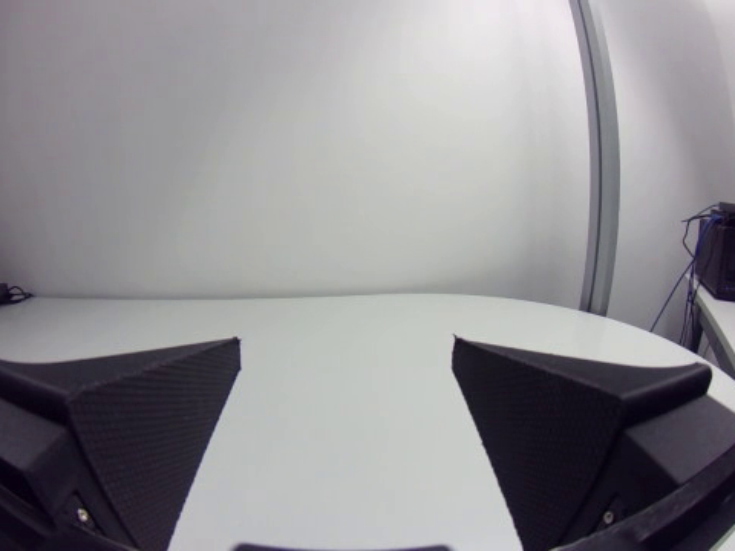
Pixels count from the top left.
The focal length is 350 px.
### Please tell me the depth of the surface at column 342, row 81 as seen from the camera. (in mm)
680 millimeters.

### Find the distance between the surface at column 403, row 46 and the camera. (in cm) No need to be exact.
67 centimeters.

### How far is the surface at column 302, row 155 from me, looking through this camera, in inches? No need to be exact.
28 inches.

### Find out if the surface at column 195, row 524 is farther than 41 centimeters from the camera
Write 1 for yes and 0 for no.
0

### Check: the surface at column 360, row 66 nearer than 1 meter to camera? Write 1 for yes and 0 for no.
1

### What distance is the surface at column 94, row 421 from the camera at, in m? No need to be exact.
0.04 meters.

